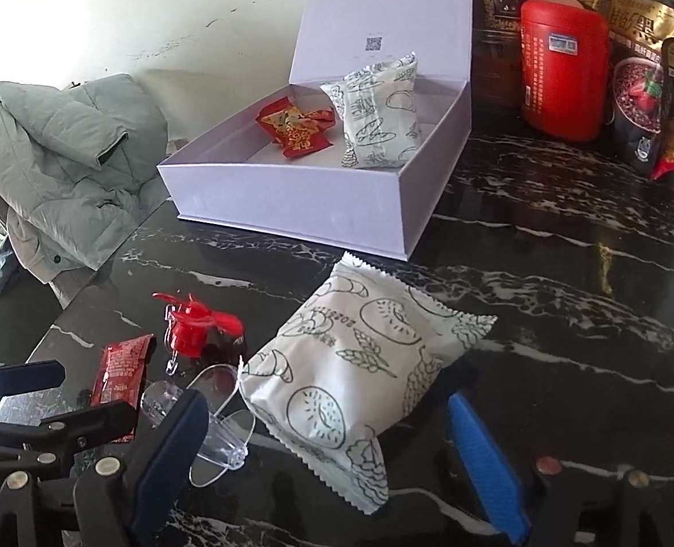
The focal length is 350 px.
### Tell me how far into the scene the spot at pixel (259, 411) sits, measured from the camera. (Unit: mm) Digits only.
131

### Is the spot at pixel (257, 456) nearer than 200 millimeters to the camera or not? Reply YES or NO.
YES

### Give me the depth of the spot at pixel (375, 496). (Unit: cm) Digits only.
10.5

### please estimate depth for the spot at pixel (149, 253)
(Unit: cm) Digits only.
28.4

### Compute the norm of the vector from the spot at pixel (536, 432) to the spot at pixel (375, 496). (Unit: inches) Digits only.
3.1

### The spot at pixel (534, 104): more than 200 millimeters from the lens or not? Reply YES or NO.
YES

